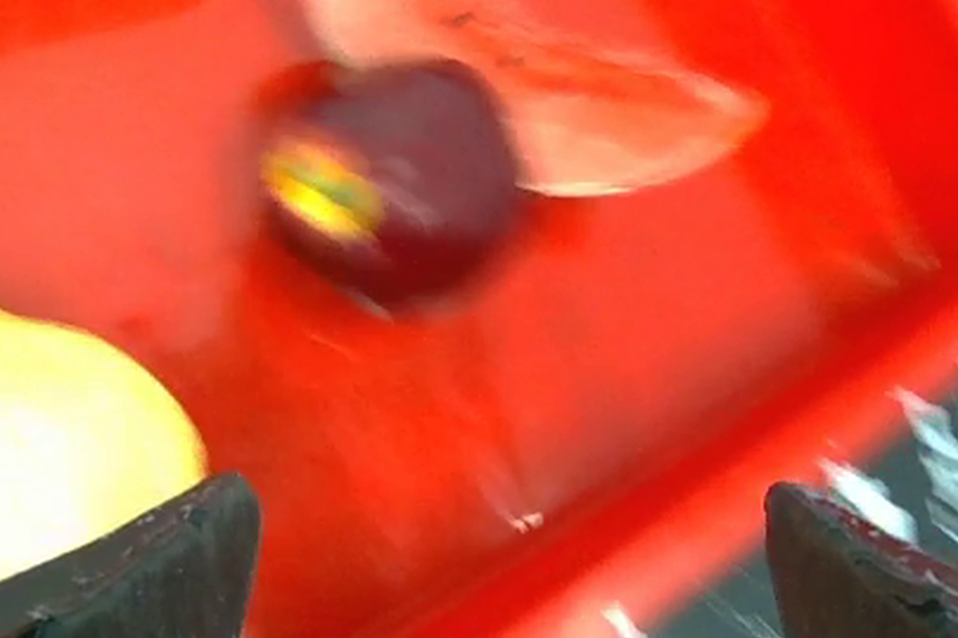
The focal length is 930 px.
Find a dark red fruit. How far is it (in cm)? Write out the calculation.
Pixel: (390, 171)
Endpoints: (278, 223), (508, 141)
Span in the image = √((508 - 278)² + (223 - 141)²) = 244 px
Physical span ≈ 7.3 cm
Distance from the camera = focal length · physical span / span in the image = 930 · 7.3 / 244 = 27.8 cm
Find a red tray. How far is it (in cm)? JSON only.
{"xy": [15, 93], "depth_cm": 28.2}
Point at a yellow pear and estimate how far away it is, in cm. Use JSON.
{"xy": [15, 437], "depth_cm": 20.1}
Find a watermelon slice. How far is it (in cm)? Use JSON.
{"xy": [605, 122], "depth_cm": 30.6}
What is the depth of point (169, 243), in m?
0.291
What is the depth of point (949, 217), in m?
0.403
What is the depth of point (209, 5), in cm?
31.5
